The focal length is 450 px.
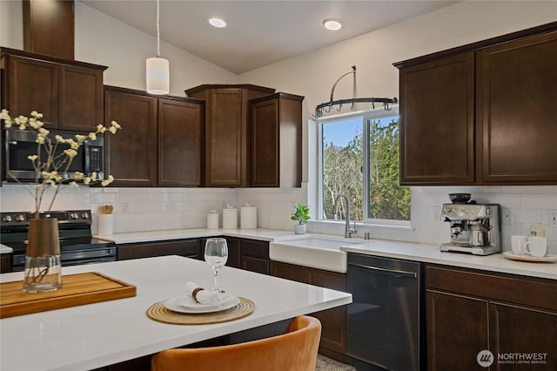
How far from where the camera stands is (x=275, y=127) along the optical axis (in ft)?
15.0

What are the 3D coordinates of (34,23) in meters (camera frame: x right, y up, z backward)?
(-2.10, 1.40, -3.89)

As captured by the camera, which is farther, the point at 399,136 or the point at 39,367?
the point at 399,136

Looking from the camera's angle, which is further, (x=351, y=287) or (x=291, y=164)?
(x=291, y=164)

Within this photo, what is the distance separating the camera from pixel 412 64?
11.0 feet

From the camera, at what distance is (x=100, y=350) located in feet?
3.91

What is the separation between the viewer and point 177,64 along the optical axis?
5047 millimetres

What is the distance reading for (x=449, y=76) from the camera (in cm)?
315

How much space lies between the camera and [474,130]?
9.88 feet

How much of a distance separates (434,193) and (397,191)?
42 cm

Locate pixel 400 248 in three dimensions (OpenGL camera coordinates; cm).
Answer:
(89, -46, -329)

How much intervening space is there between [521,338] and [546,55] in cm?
164

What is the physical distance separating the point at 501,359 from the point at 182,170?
336cm

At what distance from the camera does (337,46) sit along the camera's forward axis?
4375 mm

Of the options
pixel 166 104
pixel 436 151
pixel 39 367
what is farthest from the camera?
pixel 166 104

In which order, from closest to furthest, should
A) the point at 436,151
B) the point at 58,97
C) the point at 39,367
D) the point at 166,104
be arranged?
the point at 39,367
the point at 436,151
the point at 58,97
the point at 166,104

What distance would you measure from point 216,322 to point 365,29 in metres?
3.32

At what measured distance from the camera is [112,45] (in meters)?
4.57

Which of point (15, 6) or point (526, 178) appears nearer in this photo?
point (526, 178)

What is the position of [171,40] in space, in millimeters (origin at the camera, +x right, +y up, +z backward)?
(-1165, 1571, -4902)

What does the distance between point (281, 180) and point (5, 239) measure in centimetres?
250

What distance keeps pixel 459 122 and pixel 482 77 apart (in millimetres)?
320

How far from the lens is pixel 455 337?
2.74 metres
